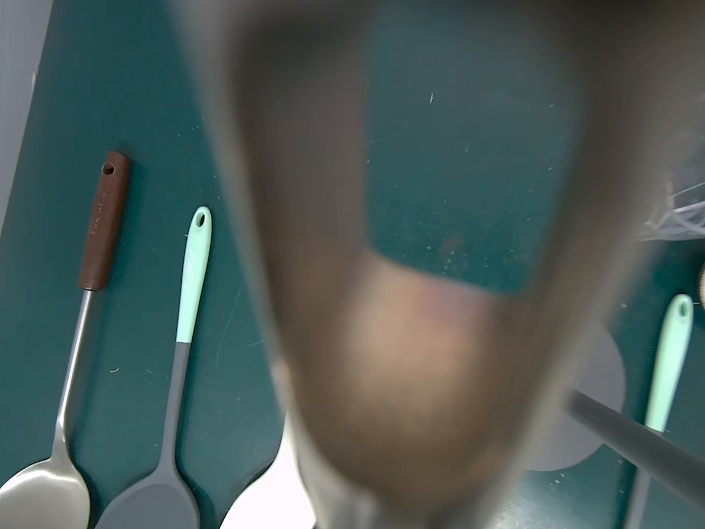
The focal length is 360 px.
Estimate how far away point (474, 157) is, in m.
0.310
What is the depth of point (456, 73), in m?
0.311
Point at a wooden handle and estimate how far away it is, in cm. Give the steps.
Pixel: (111, 190)
Opposite edges: (90, 290), (119, 153)
Span in pixels = √((119 - 90)² + (290 - 153)²) = 140 px
Physical span ≈ 11.5 cm
Depth = focal length × physical span / span in pixels = 360 × 11.5 / 140 = 29.6 cm
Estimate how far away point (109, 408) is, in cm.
32.6
